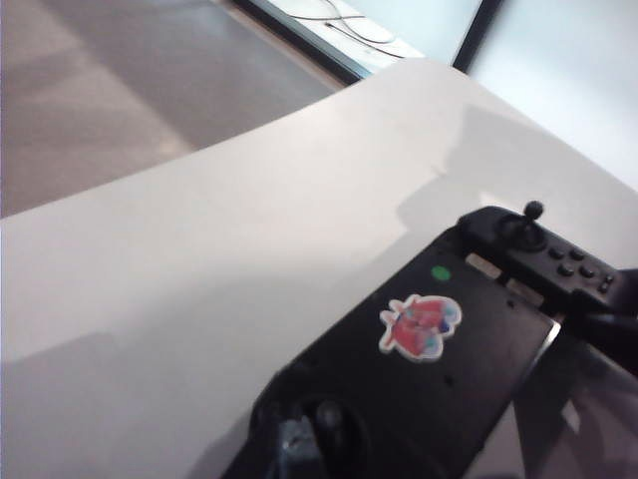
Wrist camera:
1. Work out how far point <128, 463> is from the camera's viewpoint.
18.5 cm
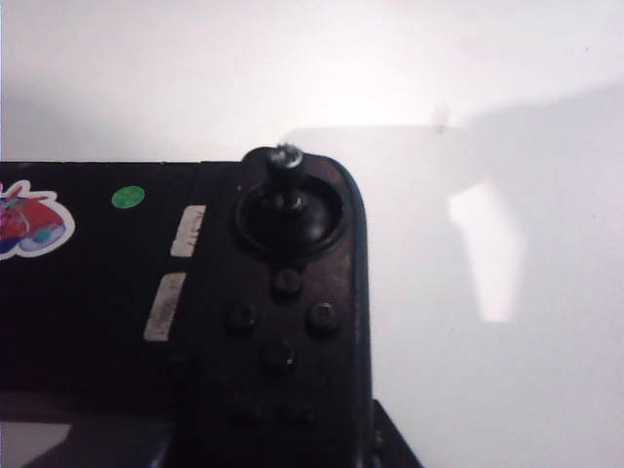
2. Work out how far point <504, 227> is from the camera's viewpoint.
15.3 cm
